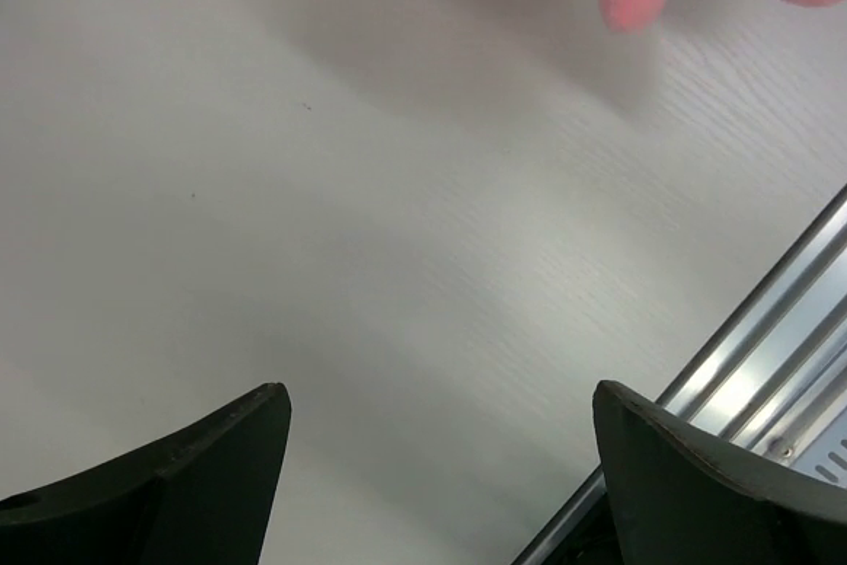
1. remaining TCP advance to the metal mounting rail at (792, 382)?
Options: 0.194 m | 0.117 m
0.117 m
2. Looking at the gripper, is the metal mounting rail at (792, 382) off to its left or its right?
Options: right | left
right
